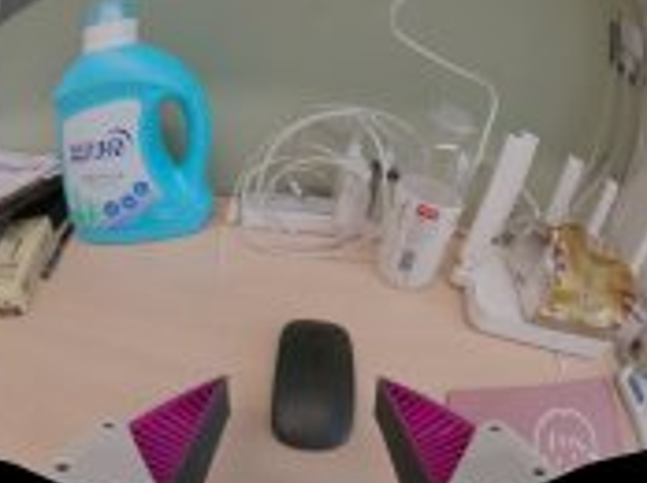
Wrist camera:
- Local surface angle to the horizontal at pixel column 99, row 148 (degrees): 88
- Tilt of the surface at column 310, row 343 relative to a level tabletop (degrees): 8
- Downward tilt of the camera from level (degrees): 36
